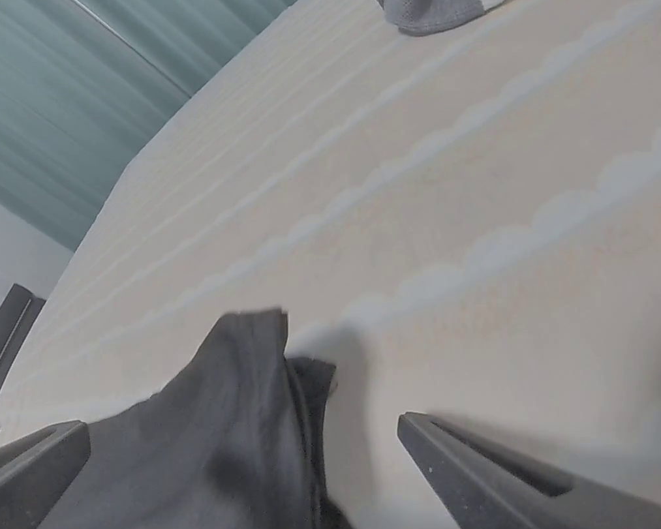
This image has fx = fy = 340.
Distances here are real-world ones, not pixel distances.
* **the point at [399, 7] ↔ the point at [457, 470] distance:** 0.31 m
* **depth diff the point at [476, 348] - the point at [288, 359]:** -0.03 m
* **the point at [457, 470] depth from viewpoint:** 0.07 m
